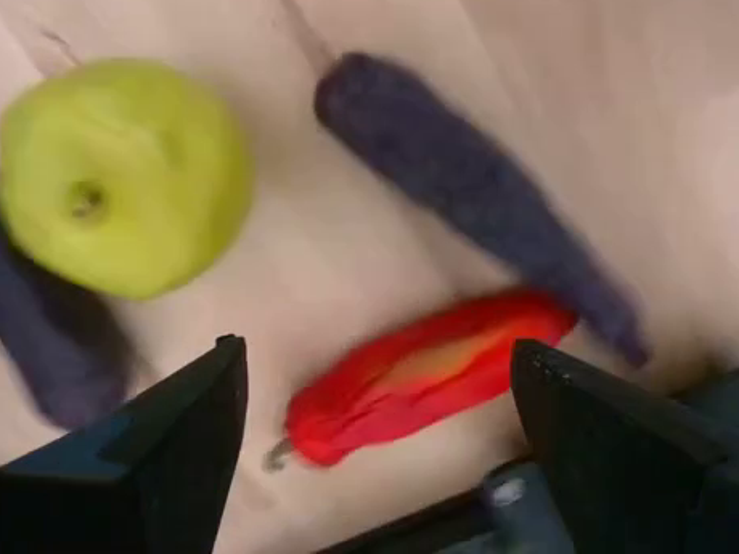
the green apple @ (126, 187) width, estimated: 7.0 centimeters.
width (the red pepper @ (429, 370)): 3.8 centimeters.
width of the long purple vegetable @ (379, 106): 2.6 centimeters.
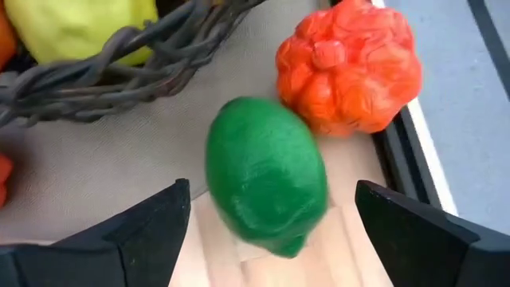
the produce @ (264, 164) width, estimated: 6.7 centimeters.
